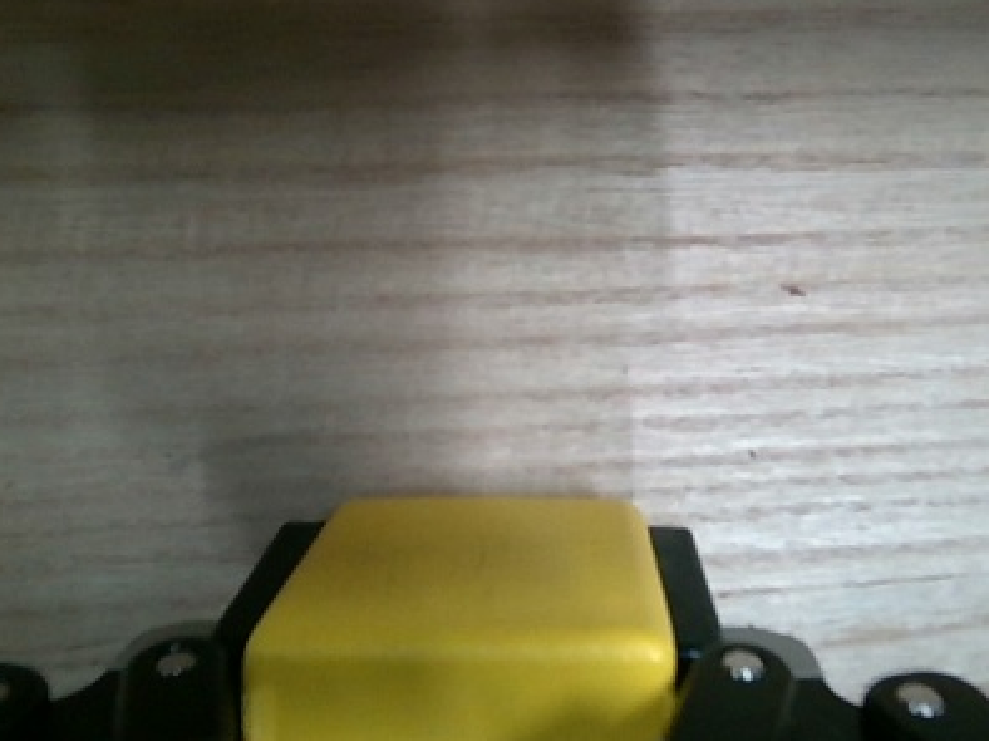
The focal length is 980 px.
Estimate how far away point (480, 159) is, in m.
0.17
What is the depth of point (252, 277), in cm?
16.2
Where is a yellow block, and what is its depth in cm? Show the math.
Position in the image: (458, 664)
Edges: (244, 663), (673, 663)
Size in the image = 673 - 244 = 429 px
True size ≈ 4.8 cm
Depth = focal length * true size / size in the image = 980 * 4.8 / 429 = 11.0 cm
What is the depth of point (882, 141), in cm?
17.2
